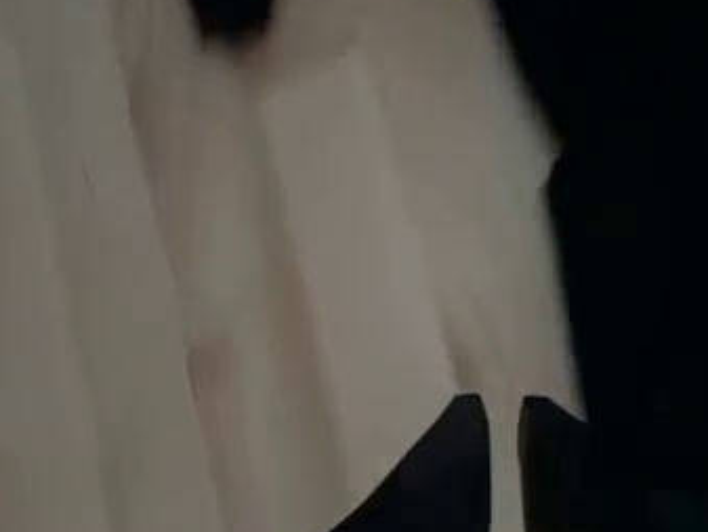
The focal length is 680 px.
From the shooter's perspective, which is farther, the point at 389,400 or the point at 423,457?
the point at 389,400

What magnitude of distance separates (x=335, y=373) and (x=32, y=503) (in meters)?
0.13

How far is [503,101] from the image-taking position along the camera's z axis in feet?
0.70

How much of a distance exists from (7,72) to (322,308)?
17.2cm

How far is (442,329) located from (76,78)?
17.8cm

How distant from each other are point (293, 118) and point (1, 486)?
0.590 feet

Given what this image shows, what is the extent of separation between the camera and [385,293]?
222mm

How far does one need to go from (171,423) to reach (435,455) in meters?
0.19

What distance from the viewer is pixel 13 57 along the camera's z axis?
29.6 centimetres

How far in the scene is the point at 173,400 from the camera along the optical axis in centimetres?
24.8

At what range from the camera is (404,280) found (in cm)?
22.0

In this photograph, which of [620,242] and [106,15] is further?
[106,15]

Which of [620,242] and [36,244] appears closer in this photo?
[620,242]

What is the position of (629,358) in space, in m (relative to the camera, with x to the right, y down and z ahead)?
(0.081, 0.027, 0.189)

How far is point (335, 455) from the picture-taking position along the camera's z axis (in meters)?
0.22

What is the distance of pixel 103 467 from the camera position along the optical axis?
256mm

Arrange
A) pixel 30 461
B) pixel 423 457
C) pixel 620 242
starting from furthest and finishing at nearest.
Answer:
pixel 30 461, pixel 620 242, pixel 423 457

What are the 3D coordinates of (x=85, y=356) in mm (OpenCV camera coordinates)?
(-99, 34, 265)

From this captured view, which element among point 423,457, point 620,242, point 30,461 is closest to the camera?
point 423,457

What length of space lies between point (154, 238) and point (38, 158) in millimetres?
65

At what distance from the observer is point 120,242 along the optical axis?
0.27 meters

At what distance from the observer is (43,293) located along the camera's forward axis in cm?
27.6

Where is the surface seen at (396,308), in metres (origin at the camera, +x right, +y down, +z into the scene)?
(0.014, 0.014, 0.219)
